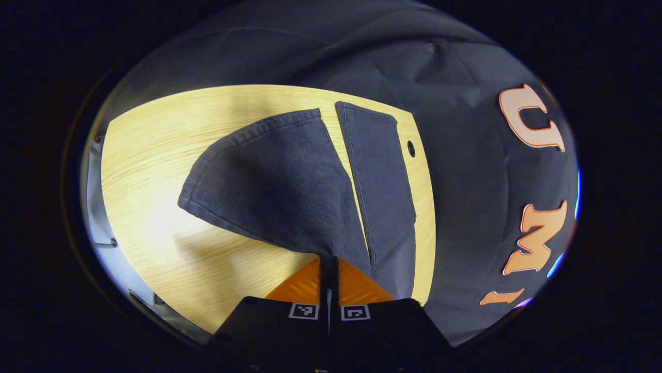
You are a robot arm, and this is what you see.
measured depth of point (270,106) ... 18 centimetres
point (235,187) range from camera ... 14 centimetres
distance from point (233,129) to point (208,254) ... 15 centimetres
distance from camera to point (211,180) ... 12 centimetres
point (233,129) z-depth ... 15 centimetres
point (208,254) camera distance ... 12 centimetres
